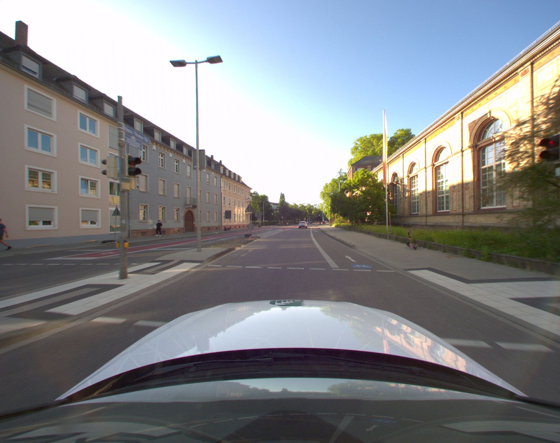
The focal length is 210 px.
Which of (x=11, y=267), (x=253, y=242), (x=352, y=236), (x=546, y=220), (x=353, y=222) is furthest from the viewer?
(x=353, y=222)

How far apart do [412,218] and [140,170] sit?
1017 inches

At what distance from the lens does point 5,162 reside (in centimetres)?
1309

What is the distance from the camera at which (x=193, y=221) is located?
33.7 metres

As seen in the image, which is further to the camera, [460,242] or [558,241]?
[460,242]

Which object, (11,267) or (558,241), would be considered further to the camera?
(11,267)

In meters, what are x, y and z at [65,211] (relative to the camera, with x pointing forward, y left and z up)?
(16.26, 16.96, 0.66)

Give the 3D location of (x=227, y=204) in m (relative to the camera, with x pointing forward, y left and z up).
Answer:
(46.20, 12.49, 3.35)

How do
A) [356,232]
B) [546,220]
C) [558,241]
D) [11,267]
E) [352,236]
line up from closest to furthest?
1. [558,241]
2. [546,220]
3. [11,267]
4. [352,236]
5. [356,232]

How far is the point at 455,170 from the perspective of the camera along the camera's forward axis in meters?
16.7

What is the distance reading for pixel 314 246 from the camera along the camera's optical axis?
13.2m

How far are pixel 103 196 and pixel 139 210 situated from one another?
13.6 ft

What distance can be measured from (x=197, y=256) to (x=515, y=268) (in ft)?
33.1

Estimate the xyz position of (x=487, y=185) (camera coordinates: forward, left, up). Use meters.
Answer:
(7.55, -7.34, 1.24)

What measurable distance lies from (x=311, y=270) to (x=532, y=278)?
520 centimetres

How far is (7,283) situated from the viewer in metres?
5.45

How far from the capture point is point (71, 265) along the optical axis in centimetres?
792

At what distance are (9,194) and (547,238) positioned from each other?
2546cm

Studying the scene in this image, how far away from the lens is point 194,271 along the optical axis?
21.1ft

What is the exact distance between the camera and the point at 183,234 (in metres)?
29.5

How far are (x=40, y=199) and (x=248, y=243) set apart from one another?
15148 millimetres

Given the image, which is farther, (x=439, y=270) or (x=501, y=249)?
(x=501, y=249)

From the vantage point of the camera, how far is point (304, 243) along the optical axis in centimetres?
1438
